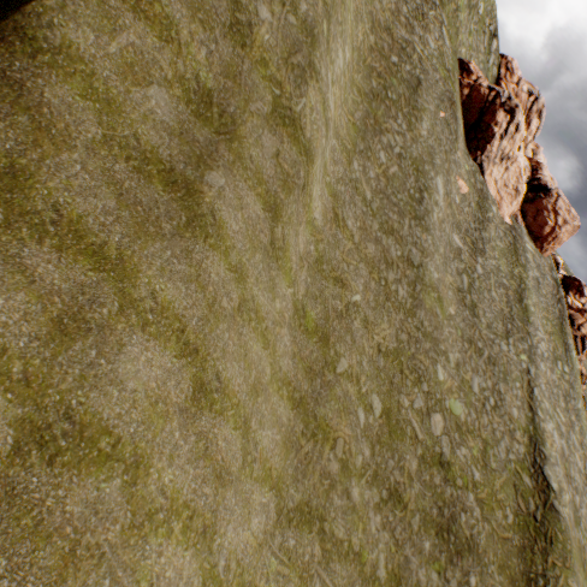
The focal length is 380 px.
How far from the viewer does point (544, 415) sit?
32765mm

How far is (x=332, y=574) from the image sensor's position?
16296mm

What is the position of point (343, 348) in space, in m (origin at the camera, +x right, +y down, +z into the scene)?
(2.51, 2.68, 19.57)

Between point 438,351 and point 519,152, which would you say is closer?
point 438,351

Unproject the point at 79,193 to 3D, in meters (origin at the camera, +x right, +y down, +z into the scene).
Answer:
(-5.26, -2.50, 9.32)

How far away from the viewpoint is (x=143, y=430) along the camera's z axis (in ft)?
31.1

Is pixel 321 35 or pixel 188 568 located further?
pixel 321 35

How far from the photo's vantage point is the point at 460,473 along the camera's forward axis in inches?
948

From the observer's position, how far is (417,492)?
21.4m

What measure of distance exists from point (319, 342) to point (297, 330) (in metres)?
1.66

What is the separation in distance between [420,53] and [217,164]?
30556mm

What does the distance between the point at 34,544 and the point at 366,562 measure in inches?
586

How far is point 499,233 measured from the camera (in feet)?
128

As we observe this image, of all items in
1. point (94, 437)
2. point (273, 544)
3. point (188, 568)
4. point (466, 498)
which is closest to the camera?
point (94, 437)

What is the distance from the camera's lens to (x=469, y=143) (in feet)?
131

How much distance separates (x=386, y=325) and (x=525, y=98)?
186 ft

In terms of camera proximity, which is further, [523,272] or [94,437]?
[523,272]

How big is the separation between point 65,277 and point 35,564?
5588mm

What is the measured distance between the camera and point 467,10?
44.7 metres

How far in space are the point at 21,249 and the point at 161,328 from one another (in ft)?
12.0

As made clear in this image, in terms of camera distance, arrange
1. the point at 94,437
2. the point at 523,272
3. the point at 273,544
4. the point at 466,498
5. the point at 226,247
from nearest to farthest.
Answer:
the point at 94,437 < the point at 226,247 < the point at 273,544 < the point at 466,498 < the point at 523,272

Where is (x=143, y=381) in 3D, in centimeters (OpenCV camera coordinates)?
(-369, 214, 964)

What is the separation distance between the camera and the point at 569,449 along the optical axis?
35501mm
